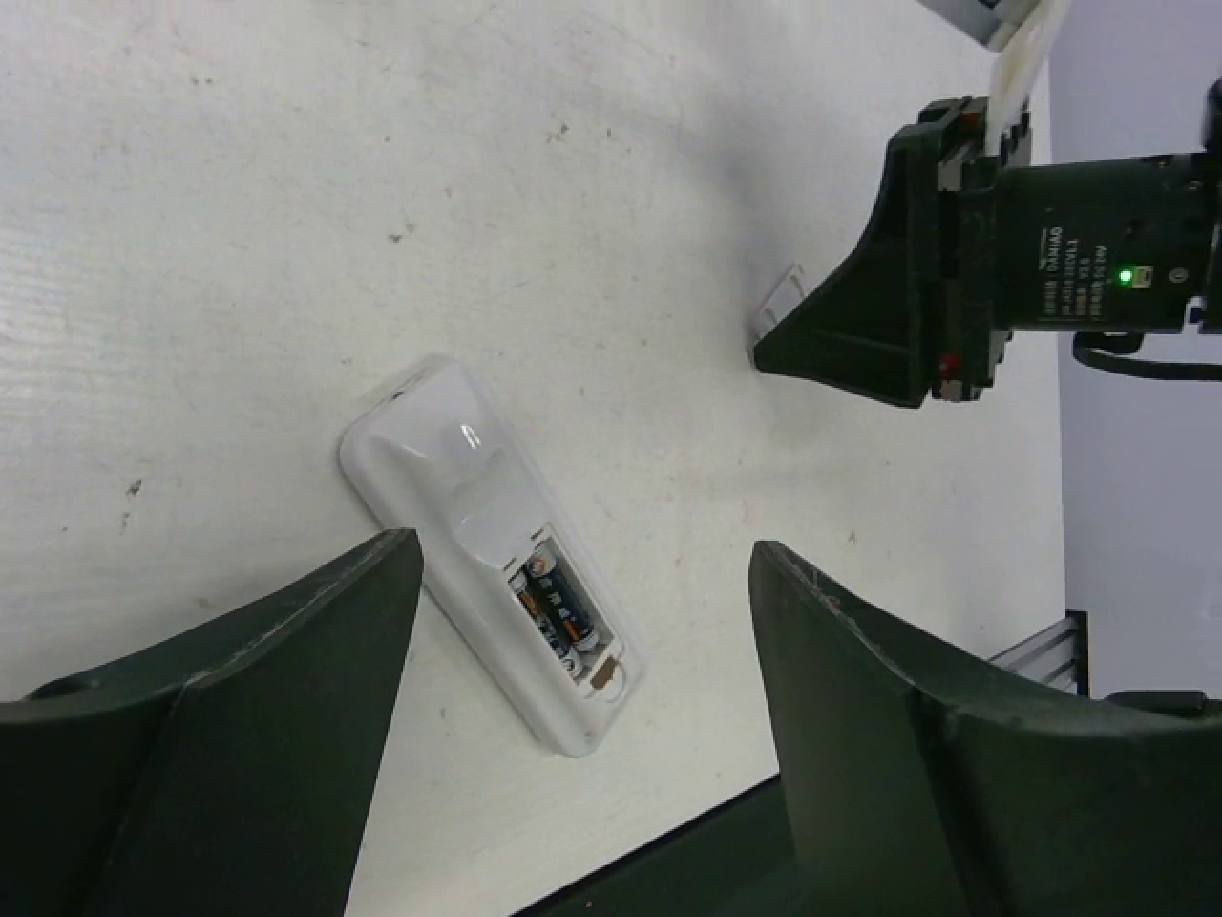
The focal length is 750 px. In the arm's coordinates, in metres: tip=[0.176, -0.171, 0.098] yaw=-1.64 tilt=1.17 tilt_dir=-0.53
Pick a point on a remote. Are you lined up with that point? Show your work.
Remote: at (459, 478)
Going straight down, the gripper lands at: (367, 543)
Error right in the picture ~ 0.016 m
Error up in the picture ~ 0.018 m
Picture right, in the arm's axes = (cos(yaw), sin(yaw)) = (cos(-1.64), sin(-1.64)) = (-0.069, -0.998)
Picture up, in the arm's axes = (-sin(yaw), cos(yaw)) = (0.998, -0.069)
Move = error right * picture right + error up * picture up = 0.016 * (-0.069, -0.998) + 0.018 * (0.998, -0.069) = (0.017, -0.017) m
New position = tip + move = (0.176, -0.171) + (0.017, -0.017) = (0.193, -0.188) m
Length of the move = sqrt(0.017**2 + (-0.017)**2) = 0.024 m
Lined up (within 0.02 m)? 0.024 >= 0.02, so no
